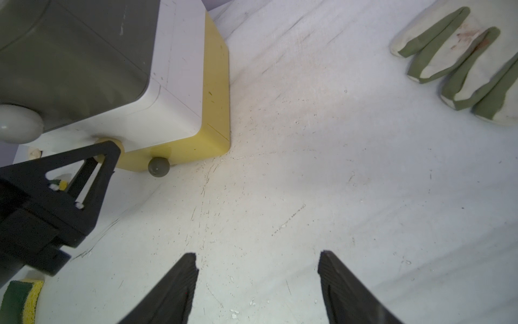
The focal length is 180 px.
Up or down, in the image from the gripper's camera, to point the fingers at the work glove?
It has to go up to point at the work glove.
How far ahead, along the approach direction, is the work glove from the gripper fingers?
Approximately 18.0 cm.
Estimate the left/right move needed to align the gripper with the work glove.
Just about 23.1 cm right.
